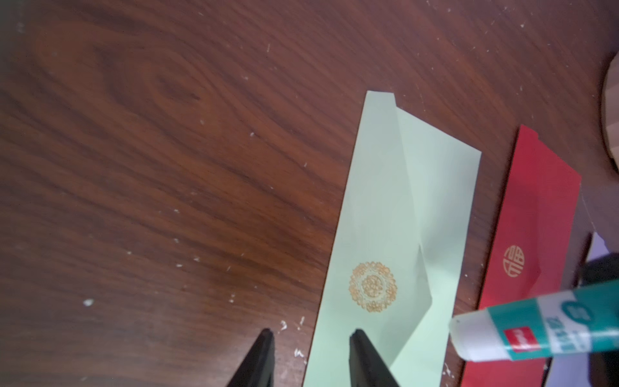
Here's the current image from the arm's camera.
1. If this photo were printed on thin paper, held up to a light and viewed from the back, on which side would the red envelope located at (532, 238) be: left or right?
left
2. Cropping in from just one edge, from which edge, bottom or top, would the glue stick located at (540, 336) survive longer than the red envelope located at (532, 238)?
top
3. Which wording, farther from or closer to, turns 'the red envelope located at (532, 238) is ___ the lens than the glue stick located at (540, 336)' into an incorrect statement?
closer to
